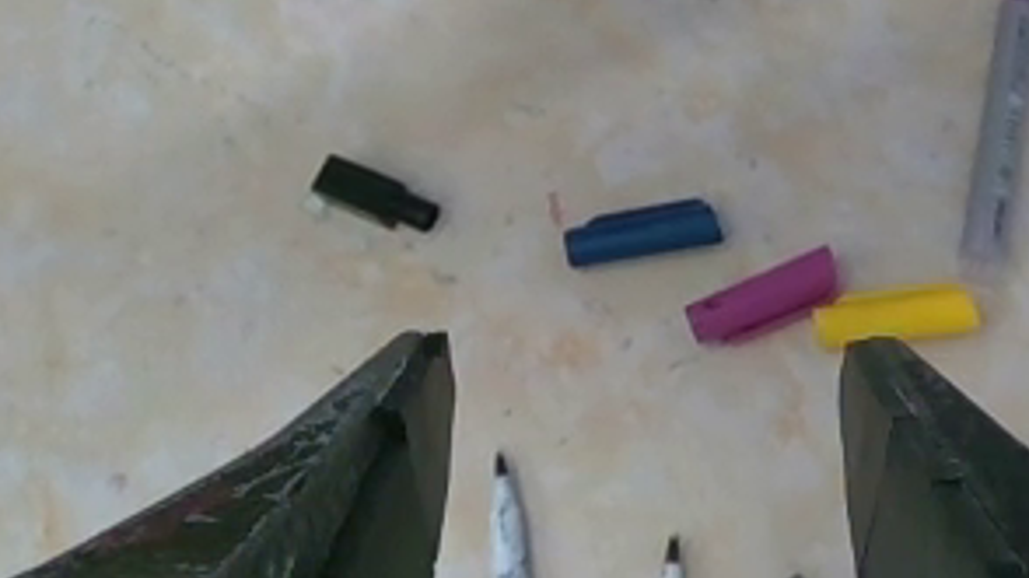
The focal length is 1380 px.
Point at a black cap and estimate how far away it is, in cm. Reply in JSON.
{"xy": [348, 183], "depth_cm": 37.5}
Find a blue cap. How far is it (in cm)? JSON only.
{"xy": [673, 225], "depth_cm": 36.5}
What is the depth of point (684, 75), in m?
0.391
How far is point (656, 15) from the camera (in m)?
0.398
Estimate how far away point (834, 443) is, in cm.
35.3
